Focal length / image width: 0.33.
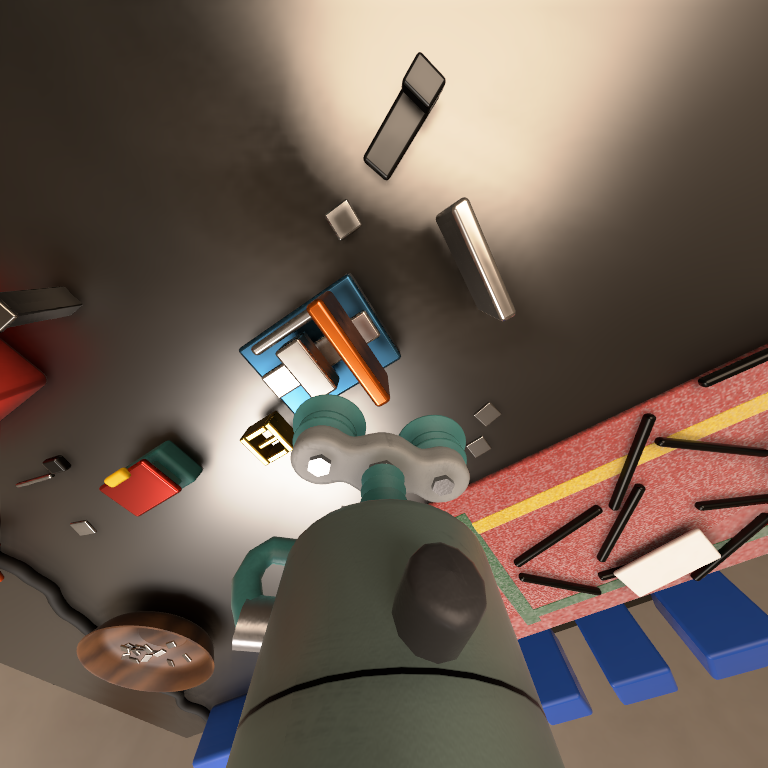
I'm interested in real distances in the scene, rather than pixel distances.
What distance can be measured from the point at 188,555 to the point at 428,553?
1.878ft

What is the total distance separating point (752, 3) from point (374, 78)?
0.29 meters

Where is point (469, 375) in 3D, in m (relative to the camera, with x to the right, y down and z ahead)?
(0.102, -0.010, 0.339)

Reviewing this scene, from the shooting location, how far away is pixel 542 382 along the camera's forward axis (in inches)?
13.60

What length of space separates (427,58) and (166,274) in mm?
298

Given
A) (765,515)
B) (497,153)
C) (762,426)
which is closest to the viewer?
(497,153)

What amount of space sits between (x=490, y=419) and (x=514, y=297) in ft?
0.49

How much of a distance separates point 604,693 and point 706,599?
3.323ft

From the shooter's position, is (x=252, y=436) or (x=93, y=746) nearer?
(x=252, y=436)

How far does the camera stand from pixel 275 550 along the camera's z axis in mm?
71

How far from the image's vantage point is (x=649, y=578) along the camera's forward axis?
1.522 feet

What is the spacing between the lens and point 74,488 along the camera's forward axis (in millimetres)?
389

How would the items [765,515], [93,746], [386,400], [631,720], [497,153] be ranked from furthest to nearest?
[93,746] > [631,720] > [765,515] > [497,153] > [386,400]

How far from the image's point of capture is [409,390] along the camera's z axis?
0.34 m

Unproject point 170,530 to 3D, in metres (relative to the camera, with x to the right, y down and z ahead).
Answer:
(-0.321, 0.220, 0.427)

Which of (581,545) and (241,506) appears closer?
(241,506)

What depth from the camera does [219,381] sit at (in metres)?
0.33

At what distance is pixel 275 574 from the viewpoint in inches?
18.76

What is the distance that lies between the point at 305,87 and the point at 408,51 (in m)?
0.09

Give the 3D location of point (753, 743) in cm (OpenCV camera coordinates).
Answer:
(135.0, 131.3, 103.9)

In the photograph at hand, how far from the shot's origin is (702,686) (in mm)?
1184

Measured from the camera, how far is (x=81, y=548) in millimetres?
437

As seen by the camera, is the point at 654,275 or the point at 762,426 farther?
the point at 762,426
